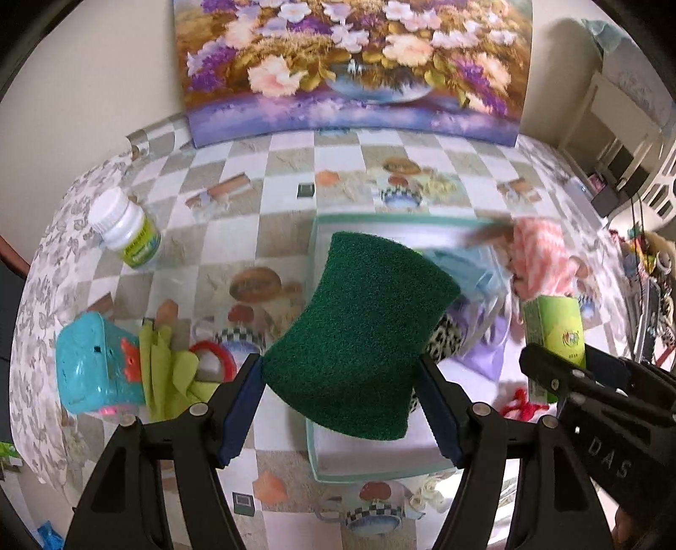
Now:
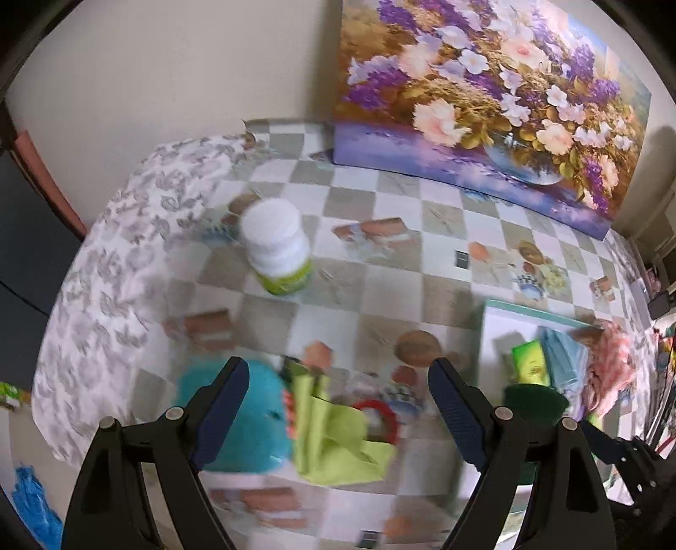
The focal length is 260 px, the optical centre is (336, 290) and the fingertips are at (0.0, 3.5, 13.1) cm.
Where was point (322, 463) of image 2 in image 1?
[167, 408]
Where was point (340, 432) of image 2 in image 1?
[177, 376]
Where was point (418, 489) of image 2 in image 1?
[282, 442]
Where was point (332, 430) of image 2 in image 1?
[173, 376]
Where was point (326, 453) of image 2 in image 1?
[169, 398]
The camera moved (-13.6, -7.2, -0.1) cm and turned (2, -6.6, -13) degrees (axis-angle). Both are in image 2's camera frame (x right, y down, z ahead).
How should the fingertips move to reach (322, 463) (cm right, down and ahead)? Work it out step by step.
Match in image 1: (167, 408)
Lens distortion: too large to triangulate
Depth ≈ 19.1 cm
Right of the camera ≈ -1.2 cm
Down from the camera ≈ 15.1 cm
Offset = (right, down, depth) - fingertips = (-1.2, 15.1, 19.1) - (0.0, 3.5, 13.1) = (-1.2, 11.6, 6.0) cm
Between the fingers? no
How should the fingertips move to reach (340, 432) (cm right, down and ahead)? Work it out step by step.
Match in image 1: (177, 376)
Lens distortion: too large to triangulate
Depth ≈ 20.4 cm
Right of the camera ≈ 0.3 cm
Down from the camera ≈ 12.4 cm
Offset = (right, down, depth) - fingertips = (0.3, 12.4, 20.4) - (0.0, 3.5, 13.1) = (0.3, 8.9, 7.3) cm
Between the fingers? no
